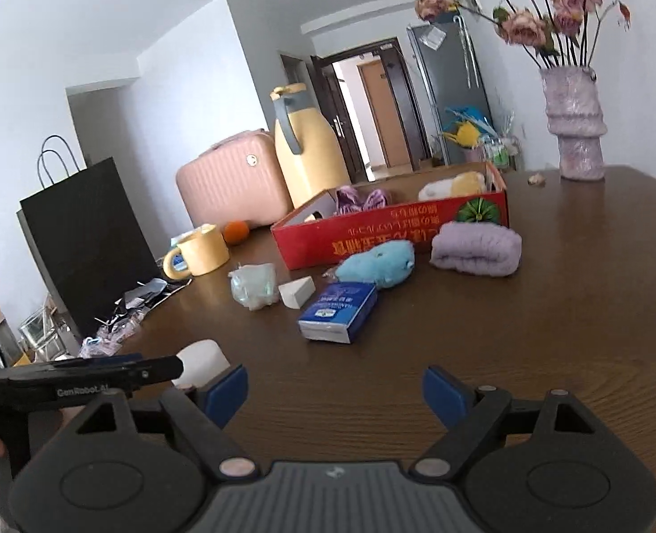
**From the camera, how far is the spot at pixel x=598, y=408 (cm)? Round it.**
approximately 14 centimetres

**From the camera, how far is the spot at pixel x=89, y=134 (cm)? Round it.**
approximately 337 centimetres

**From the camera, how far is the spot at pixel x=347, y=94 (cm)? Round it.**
approximately 460 centimetres

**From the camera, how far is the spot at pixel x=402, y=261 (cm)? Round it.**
approximately 34 centimetres

